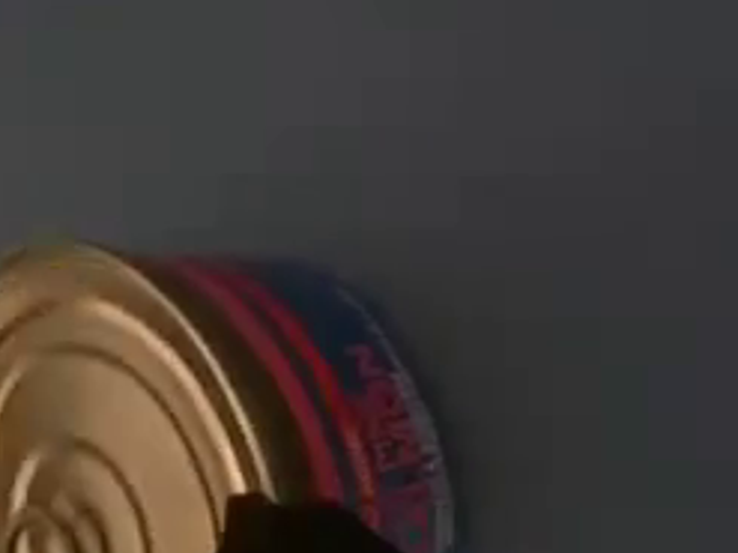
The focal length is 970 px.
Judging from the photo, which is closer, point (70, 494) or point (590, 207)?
point (70, 494)

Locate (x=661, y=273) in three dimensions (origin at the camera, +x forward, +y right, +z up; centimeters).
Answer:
(17.8, 5.0, 0.0)

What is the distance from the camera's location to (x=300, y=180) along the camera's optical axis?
18.6cm

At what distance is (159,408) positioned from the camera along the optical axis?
0.126m

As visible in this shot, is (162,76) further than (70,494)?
Yes

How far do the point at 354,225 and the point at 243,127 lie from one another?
0.028 m

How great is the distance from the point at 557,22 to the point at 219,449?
4.00 inches

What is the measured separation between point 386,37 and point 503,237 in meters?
0.042

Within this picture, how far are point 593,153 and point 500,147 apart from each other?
1.6 centimetres

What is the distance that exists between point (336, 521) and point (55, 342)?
2.24 inches

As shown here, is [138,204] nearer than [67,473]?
No

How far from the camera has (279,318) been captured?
14.1 cm

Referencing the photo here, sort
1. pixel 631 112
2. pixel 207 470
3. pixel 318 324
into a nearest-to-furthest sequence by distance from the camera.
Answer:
pixel 207 470 → pixel 318 324 → pixel 631 112

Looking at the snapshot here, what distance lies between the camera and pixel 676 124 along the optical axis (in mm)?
178

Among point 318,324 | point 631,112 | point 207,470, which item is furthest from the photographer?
point 631,112

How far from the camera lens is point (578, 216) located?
18.0cm

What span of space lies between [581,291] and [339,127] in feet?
0.174

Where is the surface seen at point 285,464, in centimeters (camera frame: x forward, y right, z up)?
(12.3, -1.1, -2.4)

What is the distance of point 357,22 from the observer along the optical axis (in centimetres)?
18.5

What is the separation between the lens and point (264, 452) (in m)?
0.122

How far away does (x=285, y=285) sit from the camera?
0.502ft

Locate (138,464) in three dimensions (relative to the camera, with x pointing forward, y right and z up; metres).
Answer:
(0.127, -0.031, -0.025)

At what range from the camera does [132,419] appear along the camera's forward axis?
0.128 m
